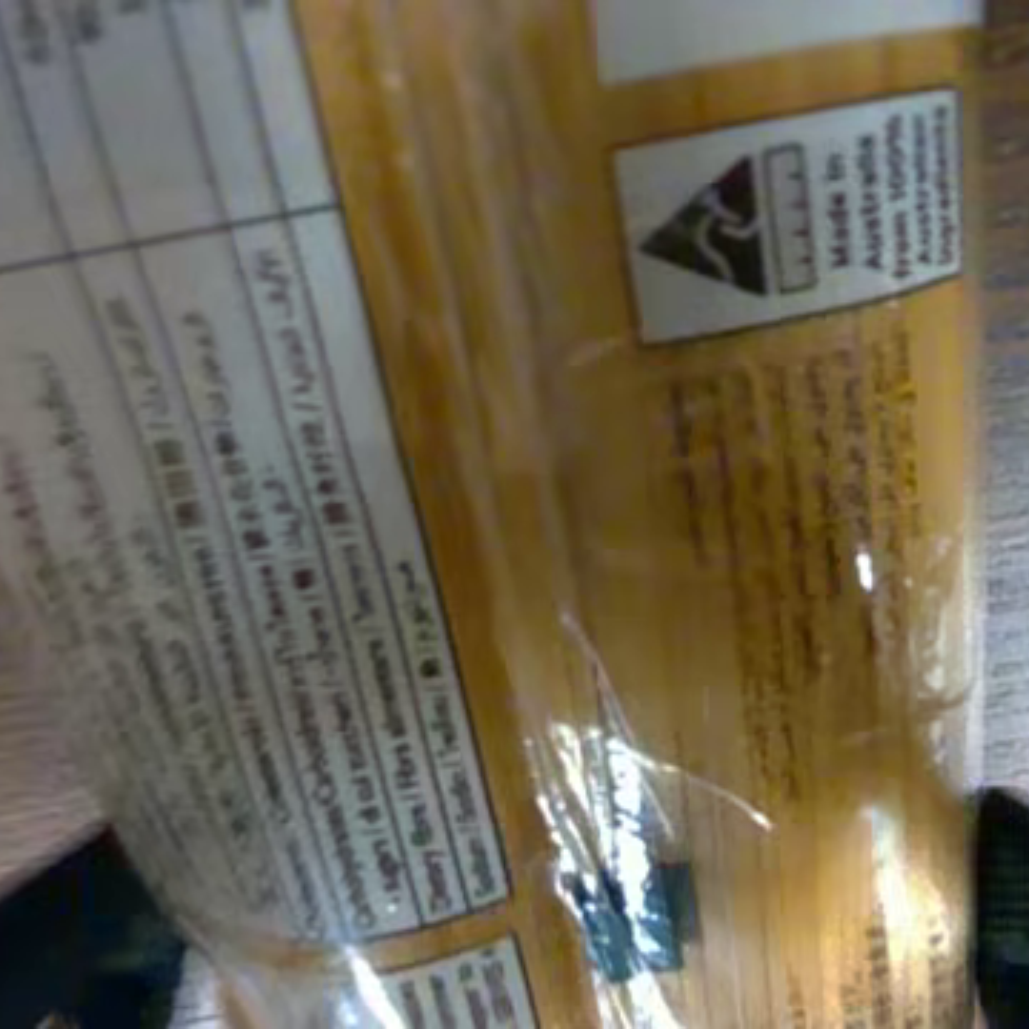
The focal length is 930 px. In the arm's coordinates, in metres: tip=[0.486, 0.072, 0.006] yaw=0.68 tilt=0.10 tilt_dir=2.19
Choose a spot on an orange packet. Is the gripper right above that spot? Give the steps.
Orange packet: pixel (544, 430)
Spot straight below the gripper: (589, 771)
Error right in the picture ≈ -0.003 m
Error up in the picture ≈ 0.051 m
Picture right, in the arm's axes = (cos(yaw), sin(yaw)) = (cos(0.68), sin(0.68)) = (0.778, 0.629)
Picture up, in the arm's axes = (-sin(yaw), cos(yaw)) = (-0.629, 0.778)
Move = error right · picture right + error up · picture up = -0.003 · (0.778, 0.629) + 0.051 · (-0.629, 0.778) = (-0.034, 0.038) m
Goal = tip + move = (0.486, 0.072) + (-0.034, 0.038) = (0.452, 0.110) m
Distance to move = √((-0.034)² + 0.038²) = 0.051 m
Lined up (within 0.02 m)? 0.051 ≥ 0.02, so no
